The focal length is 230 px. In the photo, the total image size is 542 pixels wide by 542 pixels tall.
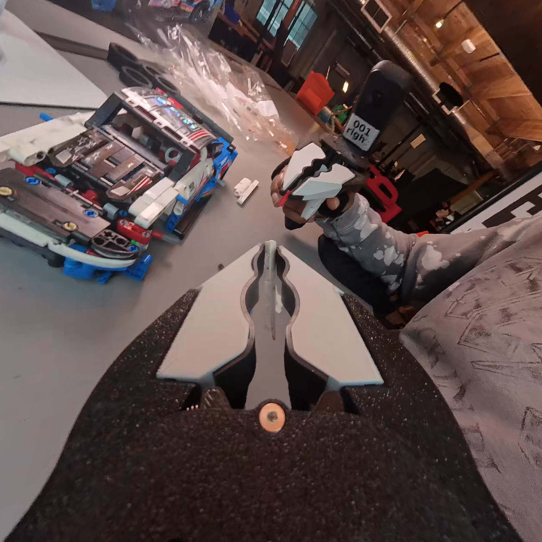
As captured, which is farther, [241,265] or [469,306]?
[469,306]

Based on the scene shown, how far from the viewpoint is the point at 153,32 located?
0.46 meters

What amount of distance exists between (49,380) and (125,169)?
0.458 feet

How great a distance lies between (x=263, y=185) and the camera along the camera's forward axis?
16.97 inches

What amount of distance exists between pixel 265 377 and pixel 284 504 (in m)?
0.16

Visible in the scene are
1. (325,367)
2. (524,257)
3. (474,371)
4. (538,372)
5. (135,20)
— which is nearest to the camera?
(325,367)

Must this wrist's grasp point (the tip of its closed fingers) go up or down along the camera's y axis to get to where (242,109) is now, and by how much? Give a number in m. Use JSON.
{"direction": "up", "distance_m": 0.351}

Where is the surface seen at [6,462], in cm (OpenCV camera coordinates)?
(-10.9, 7.9, 9.4)

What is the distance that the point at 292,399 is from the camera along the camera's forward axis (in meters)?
0.20

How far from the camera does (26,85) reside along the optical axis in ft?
0.70

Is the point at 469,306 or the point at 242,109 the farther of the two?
the point at 242,109

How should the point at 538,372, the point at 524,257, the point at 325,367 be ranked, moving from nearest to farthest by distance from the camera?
1. the point at 325,367
2. the point at 538,372
3. the point at 524,257

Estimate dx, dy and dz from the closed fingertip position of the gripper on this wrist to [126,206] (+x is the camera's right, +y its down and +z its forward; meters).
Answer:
(-0.110, -0.035, 0.020)

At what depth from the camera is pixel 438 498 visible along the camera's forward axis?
0.134 feet

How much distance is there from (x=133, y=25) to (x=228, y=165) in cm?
40.2

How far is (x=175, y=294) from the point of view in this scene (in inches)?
7.36

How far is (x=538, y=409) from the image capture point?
17.8cm

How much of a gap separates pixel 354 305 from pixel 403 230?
3.85 m

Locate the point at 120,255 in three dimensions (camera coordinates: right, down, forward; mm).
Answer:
(-93, -10, 141)

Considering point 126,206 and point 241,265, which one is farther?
point 126,206

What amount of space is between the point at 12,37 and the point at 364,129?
396mm

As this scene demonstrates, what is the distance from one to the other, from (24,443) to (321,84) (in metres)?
3.08

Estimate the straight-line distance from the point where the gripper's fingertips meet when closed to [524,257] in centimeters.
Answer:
31.1

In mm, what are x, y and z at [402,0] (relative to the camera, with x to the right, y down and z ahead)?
(2537, -5225, 4391)

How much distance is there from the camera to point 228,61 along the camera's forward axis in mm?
537

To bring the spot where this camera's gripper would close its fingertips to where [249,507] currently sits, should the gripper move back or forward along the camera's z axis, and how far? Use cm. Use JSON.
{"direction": "back", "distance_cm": 11.3}

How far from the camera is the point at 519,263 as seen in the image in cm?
26.0
